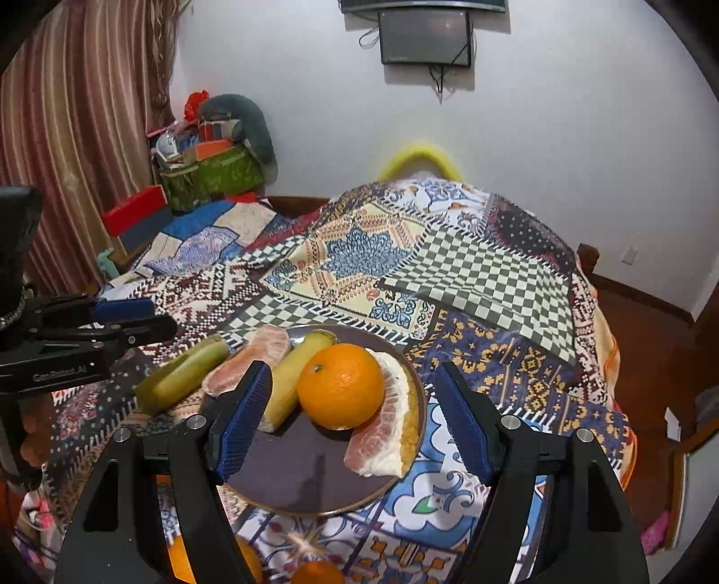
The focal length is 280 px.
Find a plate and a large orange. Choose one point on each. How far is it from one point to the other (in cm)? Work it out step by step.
Plate: at (293, 471), depth ~ 17.7 cm
Large orange: at (340, 386), depth ~ 18.1 cm
Offset in the image plane ~ 8.0 cm
Depth offset = 18.1 - 17.7 = 0.4 cm
Distance = sqrt(offset in the image plane**2 + depth offset**2) = sqrt(8.0**2 + 0.4**2) = 8.0 cm
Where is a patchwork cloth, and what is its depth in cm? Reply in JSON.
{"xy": [458, 270], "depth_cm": 38.7}
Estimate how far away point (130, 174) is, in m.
1.16
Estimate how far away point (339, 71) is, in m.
1.02
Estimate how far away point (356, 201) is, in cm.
54.7
